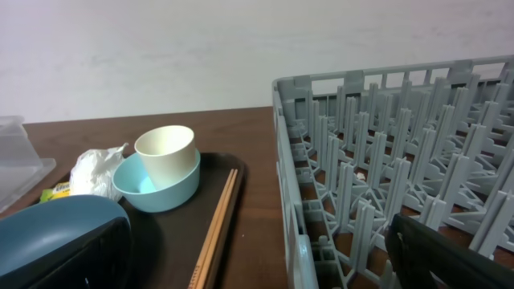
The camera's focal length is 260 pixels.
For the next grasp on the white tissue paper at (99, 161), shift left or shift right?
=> left
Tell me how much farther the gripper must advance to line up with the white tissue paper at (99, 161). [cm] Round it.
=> 26
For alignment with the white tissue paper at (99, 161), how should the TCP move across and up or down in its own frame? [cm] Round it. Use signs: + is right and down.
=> [-23, 11]
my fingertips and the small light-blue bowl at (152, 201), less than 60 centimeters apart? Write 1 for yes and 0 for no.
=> 1
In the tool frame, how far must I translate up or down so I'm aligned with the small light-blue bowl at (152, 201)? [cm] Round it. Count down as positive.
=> 13
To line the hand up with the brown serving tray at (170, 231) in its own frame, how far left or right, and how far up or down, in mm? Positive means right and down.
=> [-103, 158]
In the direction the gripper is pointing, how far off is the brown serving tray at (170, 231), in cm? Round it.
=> 17
